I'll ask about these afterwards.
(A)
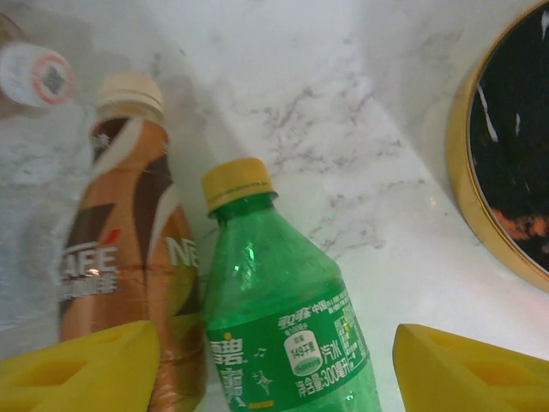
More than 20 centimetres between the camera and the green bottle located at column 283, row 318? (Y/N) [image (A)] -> N
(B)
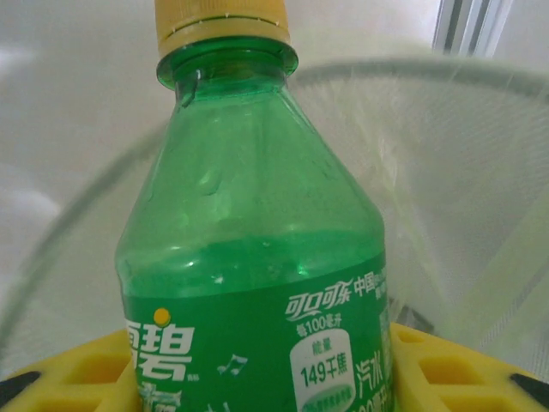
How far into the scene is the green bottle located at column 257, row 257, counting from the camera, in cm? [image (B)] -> ~5.7 centimetres
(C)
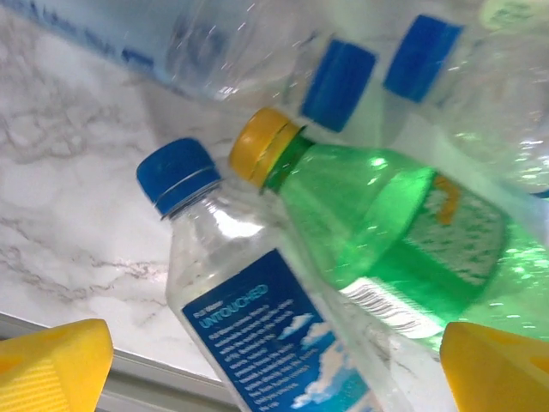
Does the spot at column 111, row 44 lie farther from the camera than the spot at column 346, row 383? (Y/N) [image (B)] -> Y
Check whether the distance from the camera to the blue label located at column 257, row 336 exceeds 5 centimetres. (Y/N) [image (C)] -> Y
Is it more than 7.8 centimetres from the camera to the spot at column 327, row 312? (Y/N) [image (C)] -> Y
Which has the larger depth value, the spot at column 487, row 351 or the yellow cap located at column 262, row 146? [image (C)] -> the yellow cap located at column 262, row 146
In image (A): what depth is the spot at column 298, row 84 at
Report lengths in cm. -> ~18.6 centimetres
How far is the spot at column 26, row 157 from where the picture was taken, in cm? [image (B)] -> ~24.3 centimetres
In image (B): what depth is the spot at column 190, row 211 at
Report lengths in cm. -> ~6.2 centimetres
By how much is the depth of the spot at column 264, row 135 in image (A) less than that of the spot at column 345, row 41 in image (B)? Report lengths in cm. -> 9.4 centimetres
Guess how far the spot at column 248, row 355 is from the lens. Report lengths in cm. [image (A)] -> ~11.6 centimetres
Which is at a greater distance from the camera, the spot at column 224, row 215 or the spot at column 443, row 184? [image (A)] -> the spot at column 443, row 184
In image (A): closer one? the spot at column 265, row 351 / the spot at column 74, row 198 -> the spot at column 265, row 351
